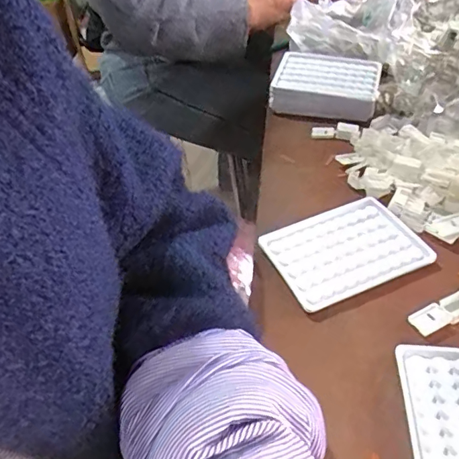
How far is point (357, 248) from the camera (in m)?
0.430
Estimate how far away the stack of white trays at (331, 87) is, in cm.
63.7
